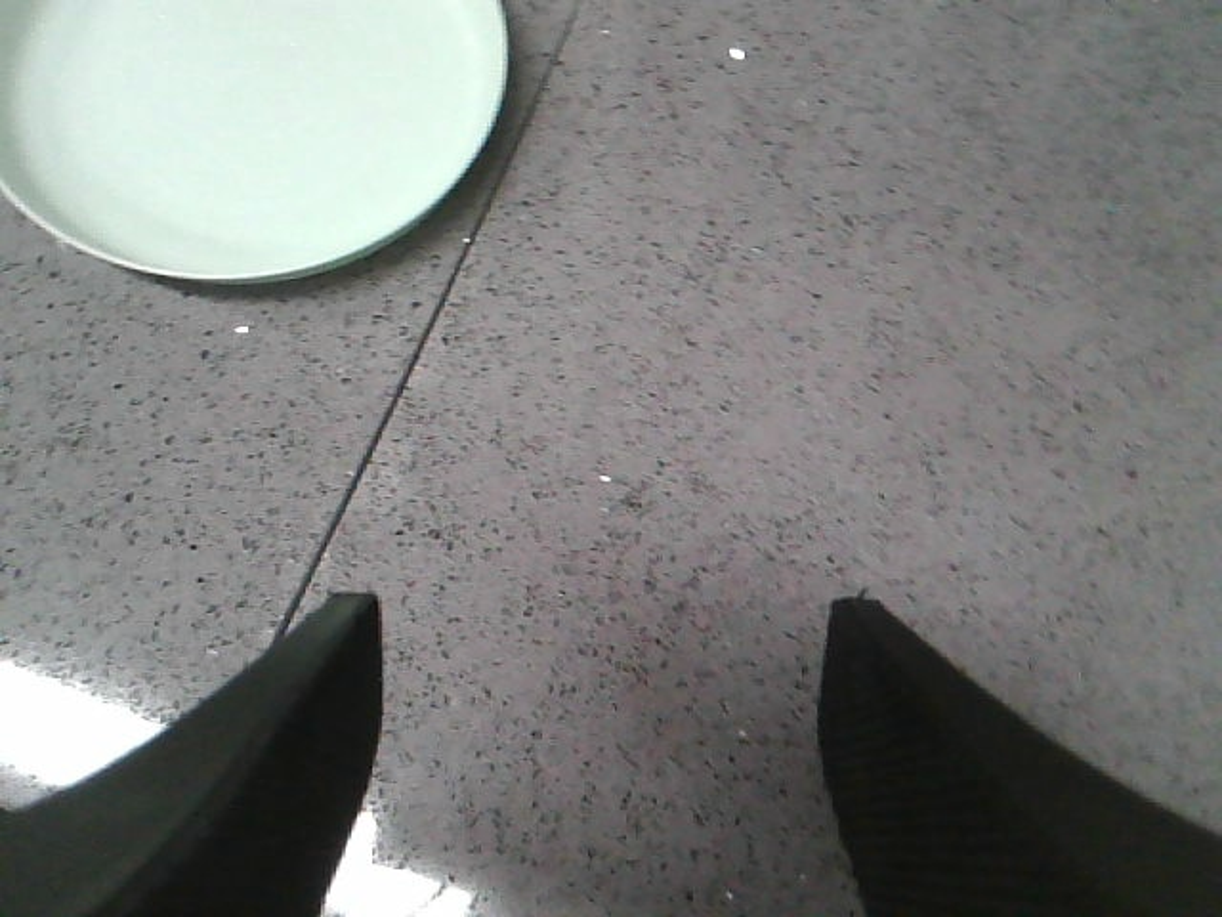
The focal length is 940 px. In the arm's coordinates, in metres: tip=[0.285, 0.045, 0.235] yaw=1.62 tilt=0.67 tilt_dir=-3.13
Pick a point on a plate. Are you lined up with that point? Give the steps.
Plate: pixel (231, 142)
Going straight down, the gripper lands at: (580, 695)
Error right in the picture ≈ -0.126 m
Error up in the picture ≈ 0.187 m
Picture right, in the arm's axes = (cos(yaw), sin(yaw)) = (cos(1.62), sin(1.62)) = (-0.049, 0.999)
Picture up, in the arm's axes = (-sin(yaw), cos(yaw)) = (-0.999, -0.049)
Move = error right * picture right + error up * picture up = -0.126 * (-0.049, 0.999) + 0.187 * (-0.999, -0.049) = (-0.181, -0.135) m
New position = tip + move = (0.285, 0.045) + (-0.181, -0.135) = (0.104, -0.090) m
Length of the move = sqrt((-0.181)^2 + (-0.135)^2) = 0.226 m
Lined up (within 0.02 m)? 0.226 >= 0.02, so no
